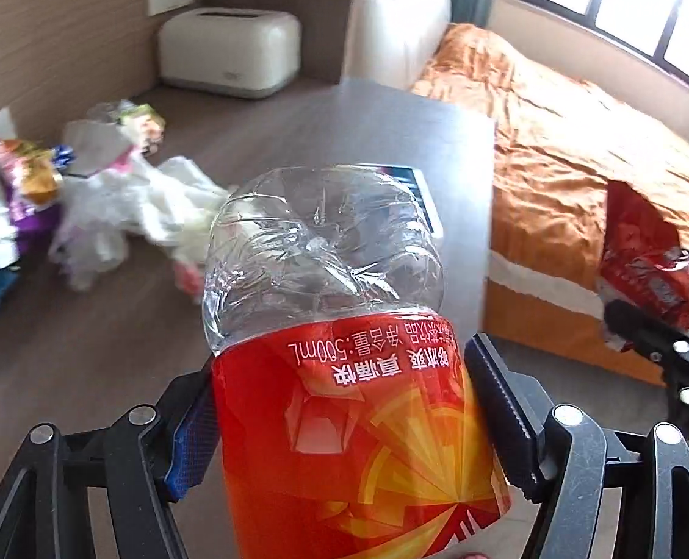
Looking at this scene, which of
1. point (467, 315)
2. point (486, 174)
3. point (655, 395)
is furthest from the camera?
point (655, 395)

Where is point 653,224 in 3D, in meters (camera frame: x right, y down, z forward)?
(0.148, -0.023, 0.134)

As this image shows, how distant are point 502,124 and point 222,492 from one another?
1.196m

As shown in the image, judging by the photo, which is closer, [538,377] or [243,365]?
[243,365]

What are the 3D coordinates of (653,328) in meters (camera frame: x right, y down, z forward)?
(0.147, 0.028, 0.134)

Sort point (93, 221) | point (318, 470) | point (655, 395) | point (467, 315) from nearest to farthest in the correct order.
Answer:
point (318, 470)
point (93, 221)
point (467, 315)
point (655, 395)

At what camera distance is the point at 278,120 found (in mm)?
392

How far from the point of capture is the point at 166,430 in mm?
75

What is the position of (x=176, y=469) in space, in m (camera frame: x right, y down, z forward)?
(-0.036, 0.042, 0.068)

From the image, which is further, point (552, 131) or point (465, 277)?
point (552, 131)

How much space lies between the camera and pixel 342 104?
0.433 metres

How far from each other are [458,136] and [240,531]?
0.447m

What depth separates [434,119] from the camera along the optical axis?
1.442 ft

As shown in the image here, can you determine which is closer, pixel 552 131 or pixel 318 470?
pixel 318 470

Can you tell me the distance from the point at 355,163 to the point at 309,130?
0.247 ft

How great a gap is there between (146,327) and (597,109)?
2004 millimetres

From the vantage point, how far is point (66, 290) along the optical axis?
0.739 feet

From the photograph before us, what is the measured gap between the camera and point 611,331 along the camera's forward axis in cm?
14.9

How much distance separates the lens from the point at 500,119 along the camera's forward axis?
105.9 cm

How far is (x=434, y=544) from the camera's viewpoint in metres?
0.066

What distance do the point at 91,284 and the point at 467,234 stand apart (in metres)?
0.305

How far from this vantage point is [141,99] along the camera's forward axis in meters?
0.393
